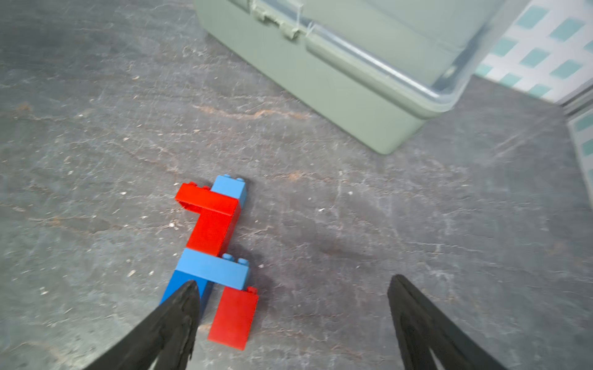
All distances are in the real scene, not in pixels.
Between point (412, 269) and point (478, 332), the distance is 8.3 cm.
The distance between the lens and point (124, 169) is 25.9 cm.
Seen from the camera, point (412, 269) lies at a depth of 24.5 cm.
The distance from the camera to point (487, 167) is 32.8 cm.
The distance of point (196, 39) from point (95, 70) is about 16.6 cm.
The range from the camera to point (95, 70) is 32.6 cm.
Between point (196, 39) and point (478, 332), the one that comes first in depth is point (478, 332).
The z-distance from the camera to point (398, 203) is 28.1 cm.
